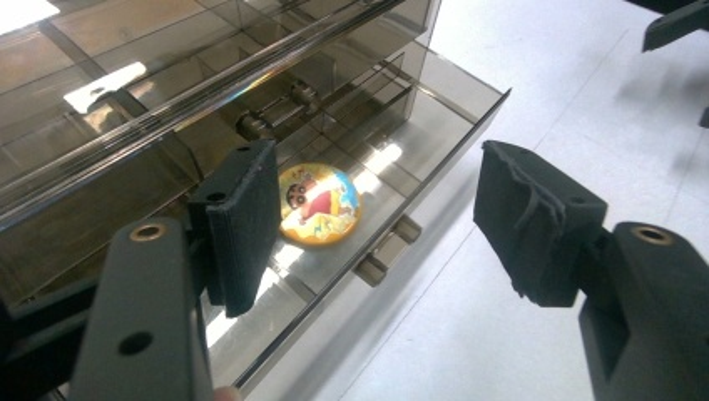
1. What's the z-distance of the round badge at [320, 204] from the camera, in centimetres? Format: JSON
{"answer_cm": 18.0}
2. What's the z-distance of the open drawer at [402, 151] from the camera, in centimetres? Format: JSON
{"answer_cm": 24.6}
3. What's the z-distance of point [144, 159] from the camera, in centimetres? Format: JSON
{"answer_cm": 10.6}
4. What's the z-distance of point [318, 346] from the camera, in centimetres? Format: JSON
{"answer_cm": 17.4}
5. What's the z-distance of point [357, 348] from the camera, in centimetres? Format: JSON
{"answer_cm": 17.5}
6. What's the z-distance of point [330, 223] from the camera, in centimetres? Format: JSON
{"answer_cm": 17.8}
